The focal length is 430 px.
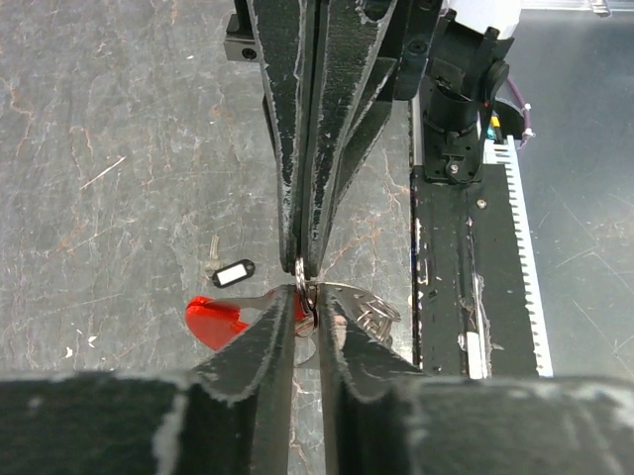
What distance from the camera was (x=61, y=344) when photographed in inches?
17.17

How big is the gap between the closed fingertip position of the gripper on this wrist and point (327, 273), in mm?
321

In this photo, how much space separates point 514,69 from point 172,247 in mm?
533

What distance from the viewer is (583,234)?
0.485m

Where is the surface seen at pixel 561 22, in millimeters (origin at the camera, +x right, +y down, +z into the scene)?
(380, -336, 667)

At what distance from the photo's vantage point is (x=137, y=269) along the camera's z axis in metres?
0.476

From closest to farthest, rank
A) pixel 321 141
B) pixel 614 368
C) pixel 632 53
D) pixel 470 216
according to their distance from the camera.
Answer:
pixel 321 141 < pixel 614 368 < pixel 470 216 < pixel 632 53

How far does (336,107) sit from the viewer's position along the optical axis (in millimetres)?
117

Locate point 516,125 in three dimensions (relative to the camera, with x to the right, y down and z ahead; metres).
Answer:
(0.262, -0.148, 0.564)

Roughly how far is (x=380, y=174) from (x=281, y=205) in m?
0.420

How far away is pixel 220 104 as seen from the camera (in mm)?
597

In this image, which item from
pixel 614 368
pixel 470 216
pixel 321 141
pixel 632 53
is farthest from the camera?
pixel 632 53

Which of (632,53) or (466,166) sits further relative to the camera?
(632,53)

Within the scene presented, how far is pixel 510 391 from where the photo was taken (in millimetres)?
33

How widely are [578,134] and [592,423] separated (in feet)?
2.074

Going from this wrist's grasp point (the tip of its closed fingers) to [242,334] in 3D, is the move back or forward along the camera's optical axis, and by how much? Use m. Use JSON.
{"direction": "back", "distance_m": 0.051}

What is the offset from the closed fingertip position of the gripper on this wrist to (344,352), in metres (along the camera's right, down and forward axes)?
(0.010, 0.004, -0.062)

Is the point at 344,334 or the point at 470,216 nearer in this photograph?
the point at 344,334

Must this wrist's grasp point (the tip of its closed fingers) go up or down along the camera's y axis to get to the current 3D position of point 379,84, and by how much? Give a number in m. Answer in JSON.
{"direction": "up", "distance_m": 0.071}

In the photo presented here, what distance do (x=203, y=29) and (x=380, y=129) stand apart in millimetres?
626

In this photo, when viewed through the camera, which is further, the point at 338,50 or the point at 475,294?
the point at 475,294

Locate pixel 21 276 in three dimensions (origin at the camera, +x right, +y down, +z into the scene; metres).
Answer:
(-0.334, 0.044, 0.475)

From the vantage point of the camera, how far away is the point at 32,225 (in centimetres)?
50.7

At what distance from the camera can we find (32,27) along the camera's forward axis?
69.2 centimetres

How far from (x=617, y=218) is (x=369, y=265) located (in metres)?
0.295

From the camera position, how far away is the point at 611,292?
1.478 feet
